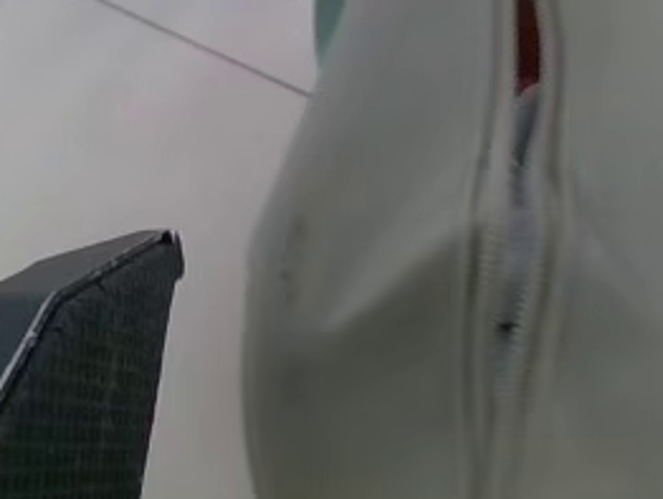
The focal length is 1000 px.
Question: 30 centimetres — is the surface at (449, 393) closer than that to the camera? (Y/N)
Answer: Y

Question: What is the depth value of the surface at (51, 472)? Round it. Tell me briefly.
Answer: Looks like 7 centimetres.

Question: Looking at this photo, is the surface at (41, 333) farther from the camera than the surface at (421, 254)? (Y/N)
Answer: N

